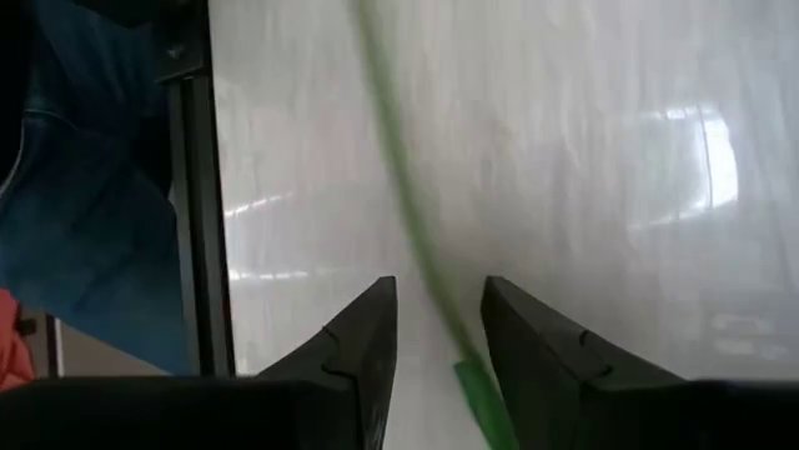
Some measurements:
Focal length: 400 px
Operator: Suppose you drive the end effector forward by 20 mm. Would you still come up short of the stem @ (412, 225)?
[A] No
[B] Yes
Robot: A
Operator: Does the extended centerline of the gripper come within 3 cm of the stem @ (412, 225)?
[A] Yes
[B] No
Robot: A
